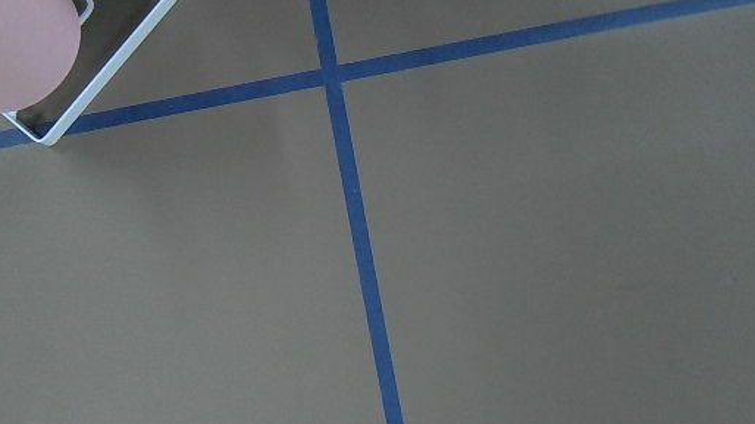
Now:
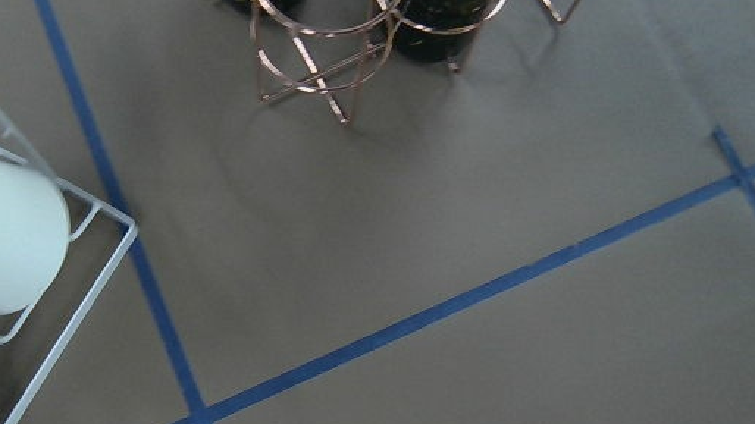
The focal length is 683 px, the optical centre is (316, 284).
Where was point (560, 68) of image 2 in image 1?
out of view
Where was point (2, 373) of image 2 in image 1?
out of view
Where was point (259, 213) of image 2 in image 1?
out of view
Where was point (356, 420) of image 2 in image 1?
[490, 114]
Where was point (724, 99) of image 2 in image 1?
out of view
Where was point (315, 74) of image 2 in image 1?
out of view
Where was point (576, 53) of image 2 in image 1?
out of view
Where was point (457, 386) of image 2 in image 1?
[606, 105]
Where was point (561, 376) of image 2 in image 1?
[722, 121]
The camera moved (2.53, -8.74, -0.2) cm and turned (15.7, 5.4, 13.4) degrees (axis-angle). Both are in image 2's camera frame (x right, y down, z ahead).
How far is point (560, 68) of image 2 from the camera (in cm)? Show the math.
Match in image 1: out of view, so can't triangulate
Estimated depth ~ 48.3 cm
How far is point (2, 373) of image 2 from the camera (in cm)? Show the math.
Match in image 1: out of view, so can't triangulate
Estimated depth ~ 41.4 cm
